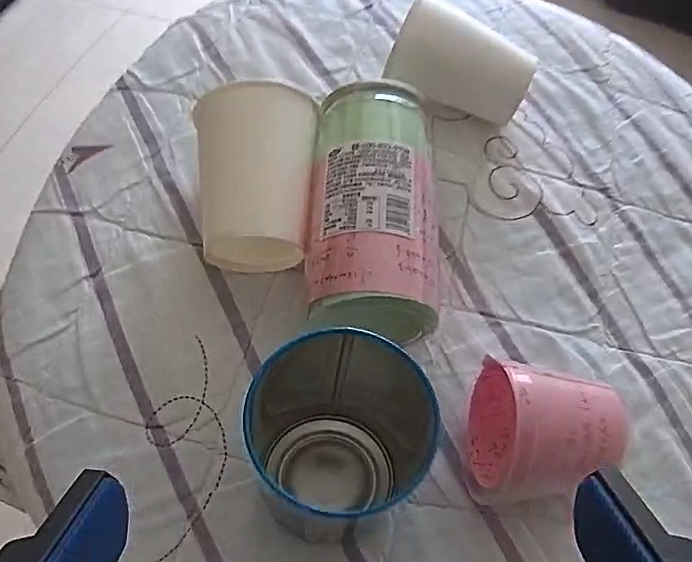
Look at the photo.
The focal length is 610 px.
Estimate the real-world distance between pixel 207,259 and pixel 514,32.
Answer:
I get 310 mm.
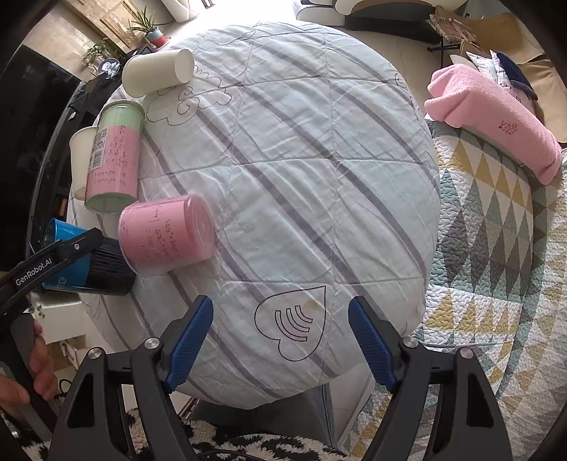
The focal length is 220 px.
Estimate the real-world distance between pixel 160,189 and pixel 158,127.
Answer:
I get 92 mm.
